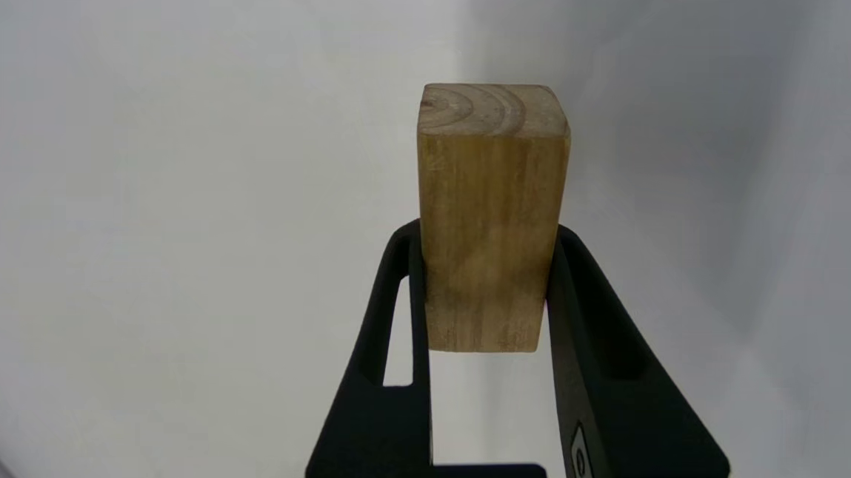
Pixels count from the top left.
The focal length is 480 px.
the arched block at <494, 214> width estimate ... 0.03 meters
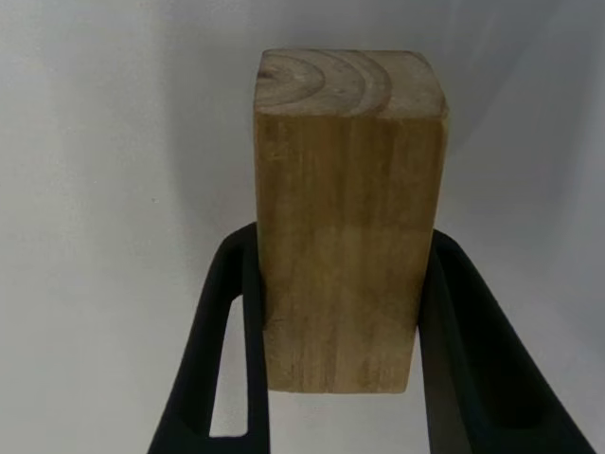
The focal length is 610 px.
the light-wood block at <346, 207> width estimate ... 0.03 meters
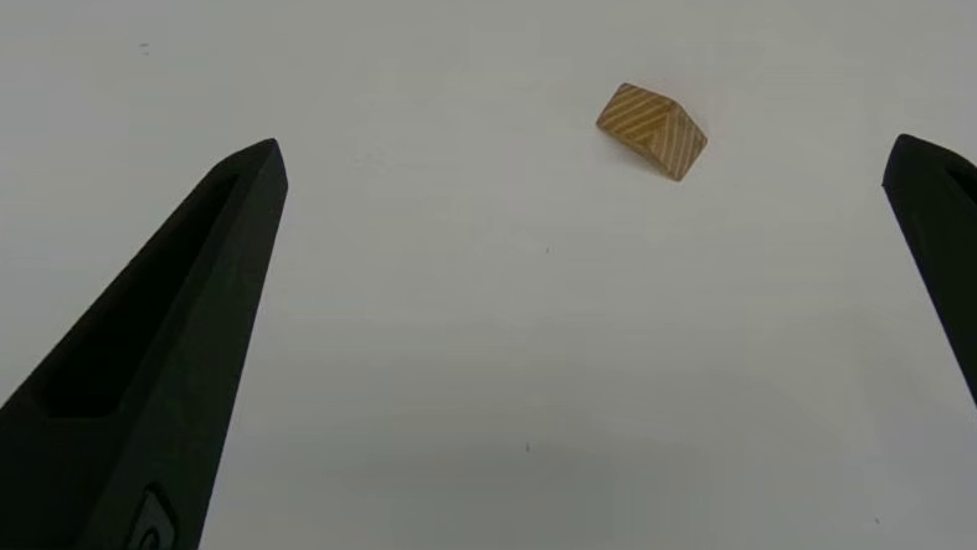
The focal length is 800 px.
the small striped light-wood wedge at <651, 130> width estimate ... 0.03 meters
